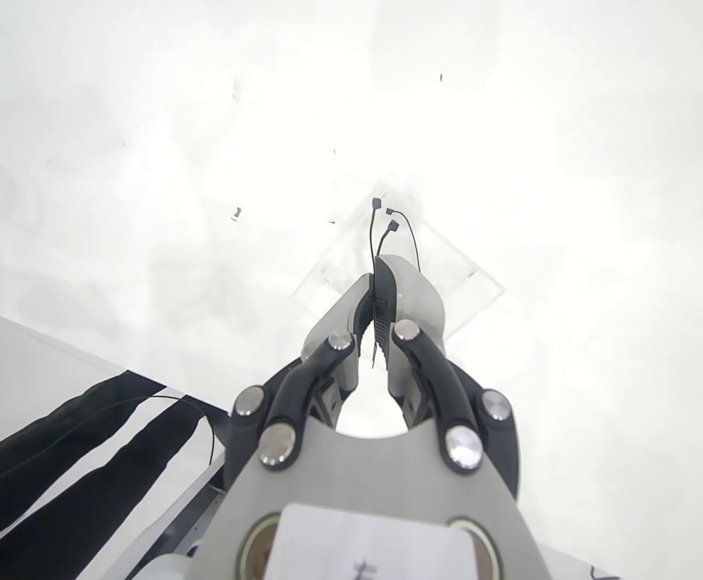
1. Could you estimate how far the point at (550, 46) is from the camera?
133mm
2. Tell me the distance between the camera and the point at (516, 405).
201mm
3. What distance is the point at (184, 478) from the camera at?
1507mm
4. Range to the point at (430, 244)?
174mm
5. the point at (202, 45) or the point at (114, 333) nearer to camera
the point at (202, 45)
